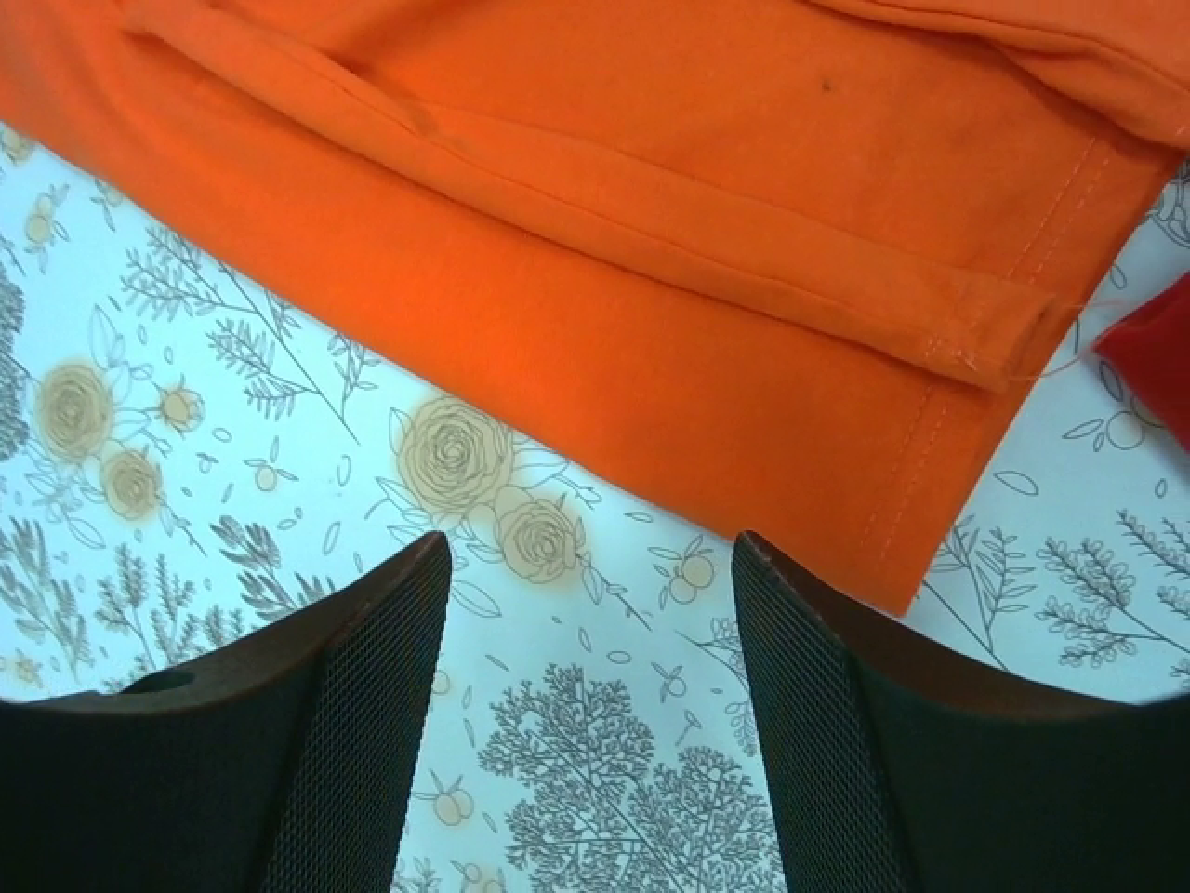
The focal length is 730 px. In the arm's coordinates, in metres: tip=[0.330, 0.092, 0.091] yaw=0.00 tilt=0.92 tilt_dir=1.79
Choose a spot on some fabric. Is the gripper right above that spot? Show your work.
Fabric: pixel (1146, 345)
Going straight down, the gripper lands at: (662, 520)
Gap right in the image ≈ 0.122 m
Gap up in the image ≈ 0.046 m
Image right, in the arm's axes = (cos(yaw), sin(yaw)) = (cos(0.00), sin(0.00)) = (1.000, 0.000)
Image up, in the arm's axes = (-sin(yaw), cos(yaw)) = (0.000, 1.000)
Move = gap right × image right + gap up × image up = 0.122 × (1.000, 0.000) + 0.046 × (0.000, 1.000) = (0.122, 0.046) m
Goal = tip + move = (0.330, 0.092) + (0.122, 0.046) = (0.452, 0.138) m
Length of the move = √(0.122² + 0.046²) = 0.130 m
Lined up (within 0.02 m)? 0.130 ≥ 0.02, so no
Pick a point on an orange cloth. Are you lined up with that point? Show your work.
Orange cloth: pixel (757, 252)
Going straight down, the gripper lands at: (662, 520)
Gap right in the image ≈ 0.030 m
Gap up in the image ≈ 0.079 m
Image right, in the arm's axes = (cos(yaw), sin(yaw)) = (cos(0.00), sin(0.00)) = (1.000, 0.000)
Image up, in the arm's axes = (-sin(yaw), cos(yaw)) = (0.000, 1.000)
Move = gap right × image right + gap up × image up = 0.030 × (1.000, 0.000) + 0.079 × (0.000, 1.000) = (0.030, 0.079) m
Goal = tip + move = (0.330, 0.092) + (0.030, 0.079) = (0.360, 0.171) m
Length of the move = √(0.030² + 0.079²) = 0.085 m
Lined up (within 0.02 m)? 0.085 ≥ 0.02, so no
